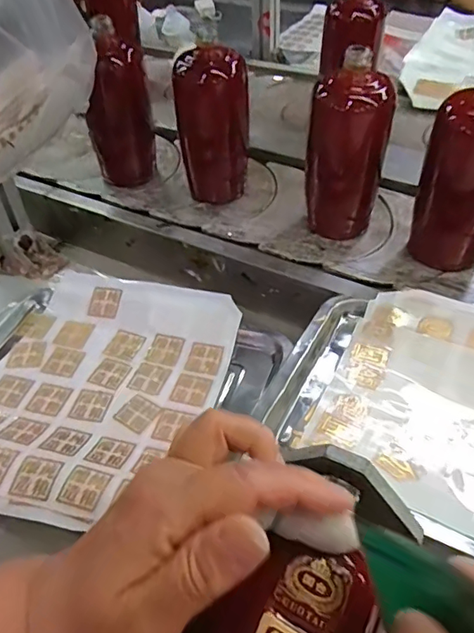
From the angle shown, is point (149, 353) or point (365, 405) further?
point (149, 353)

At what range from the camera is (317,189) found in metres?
0.559

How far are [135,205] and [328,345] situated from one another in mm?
332

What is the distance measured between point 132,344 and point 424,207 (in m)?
0.326

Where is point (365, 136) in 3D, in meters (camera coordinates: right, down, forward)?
(0.128, -0.178, 0.504)

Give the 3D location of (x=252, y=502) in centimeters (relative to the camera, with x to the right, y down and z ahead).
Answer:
(0.6, 7.2, 19.7)

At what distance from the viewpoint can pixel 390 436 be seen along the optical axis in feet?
1.178

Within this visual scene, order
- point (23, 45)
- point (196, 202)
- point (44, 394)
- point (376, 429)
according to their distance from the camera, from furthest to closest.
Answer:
point (196, 202)
point (44, 394)
point (23, 45)
point (376, 429)

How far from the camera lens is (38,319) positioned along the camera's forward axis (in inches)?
20.71

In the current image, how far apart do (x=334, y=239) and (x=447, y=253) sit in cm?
12.1

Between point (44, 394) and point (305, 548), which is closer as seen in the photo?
point (305, 548)

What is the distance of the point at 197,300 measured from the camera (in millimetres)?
517

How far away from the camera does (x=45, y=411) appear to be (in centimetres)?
44.5

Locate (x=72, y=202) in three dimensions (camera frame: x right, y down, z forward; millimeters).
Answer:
(-201, -139, 622)

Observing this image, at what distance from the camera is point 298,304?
52.3 centimetres

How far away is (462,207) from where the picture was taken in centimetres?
49.4

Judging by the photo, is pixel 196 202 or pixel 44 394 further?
pixel 196 202

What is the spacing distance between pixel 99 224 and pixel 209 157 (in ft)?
0.515

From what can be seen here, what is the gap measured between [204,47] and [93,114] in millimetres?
161

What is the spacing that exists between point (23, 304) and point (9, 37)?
0.251 m

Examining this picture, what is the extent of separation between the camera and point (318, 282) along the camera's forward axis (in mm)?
500

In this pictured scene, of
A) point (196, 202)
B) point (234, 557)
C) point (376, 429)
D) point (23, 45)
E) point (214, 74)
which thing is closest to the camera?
point (234, 557)

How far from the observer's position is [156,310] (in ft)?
1.692
